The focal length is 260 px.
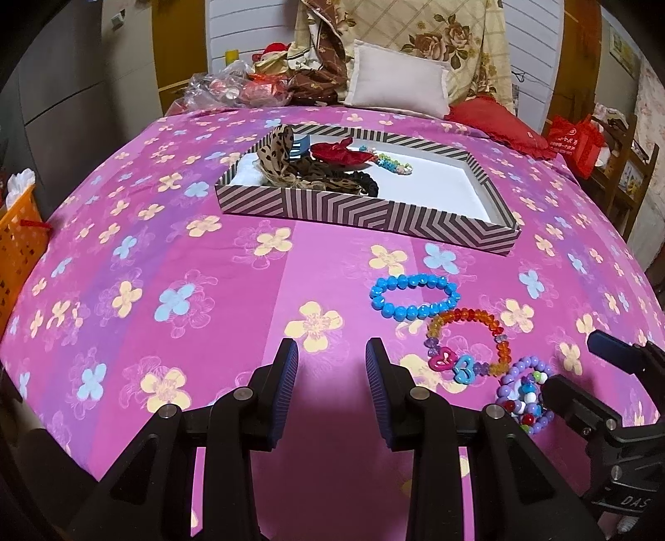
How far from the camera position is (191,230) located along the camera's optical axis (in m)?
0.243

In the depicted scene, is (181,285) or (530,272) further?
(530,272)

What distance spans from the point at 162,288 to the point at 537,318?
34.7cm

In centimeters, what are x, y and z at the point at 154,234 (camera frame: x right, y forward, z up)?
(-20.5, 23.9, 5.1)

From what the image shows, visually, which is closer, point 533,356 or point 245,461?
point 245,461

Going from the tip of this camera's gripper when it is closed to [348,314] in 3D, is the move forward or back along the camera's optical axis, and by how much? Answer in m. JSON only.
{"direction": "forward", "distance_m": 0.055}

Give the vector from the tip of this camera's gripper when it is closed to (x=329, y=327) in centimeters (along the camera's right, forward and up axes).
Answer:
(-0.2, 4.7, 0.1)

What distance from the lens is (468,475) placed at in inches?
4.26

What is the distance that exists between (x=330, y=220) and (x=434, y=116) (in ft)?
2.703

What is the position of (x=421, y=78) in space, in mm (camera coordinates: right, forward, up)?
(342, 721, 780)

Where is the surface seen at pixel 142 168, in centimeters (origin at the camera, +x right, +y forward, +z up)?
(-38.3, 37.3, 22.3)

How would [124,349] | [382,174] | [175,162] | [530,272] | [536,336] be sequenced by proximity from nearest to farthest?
[124,349], [536,336], [530,272], [382,174], [175,162]

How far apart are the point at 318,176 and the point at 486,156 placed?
17.05 inches

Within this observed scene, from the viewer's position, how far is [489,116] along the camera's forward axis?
0.608m

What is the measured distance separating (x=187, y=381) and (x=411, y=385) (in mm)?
144

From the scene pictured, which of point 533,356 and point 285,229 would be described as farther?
point 285,229

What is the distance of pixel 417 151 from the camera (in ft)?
1.215

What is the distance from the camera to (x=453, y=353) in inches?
6.39

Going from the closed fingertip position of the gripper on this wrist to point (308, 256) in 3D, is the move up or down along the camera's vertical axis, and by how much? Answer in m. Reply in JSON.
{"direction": "up", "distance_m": 0.055}

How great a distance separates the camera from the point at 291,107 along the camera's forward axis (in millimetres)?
621

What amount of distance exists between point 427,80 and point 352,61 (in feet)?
1.012

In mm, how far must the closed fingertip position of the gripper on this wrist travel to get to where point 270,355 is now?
55

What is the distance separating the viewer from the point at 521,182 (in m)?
0.392

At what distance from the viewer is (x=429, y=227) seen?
0.229m

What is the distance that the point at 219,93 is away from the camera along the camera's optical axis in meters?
0.702

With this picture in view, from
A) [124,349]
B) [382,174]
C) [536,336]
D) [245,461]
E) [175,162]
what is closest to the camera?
[245,461]

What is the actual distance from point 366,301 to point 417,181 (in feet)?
0.718
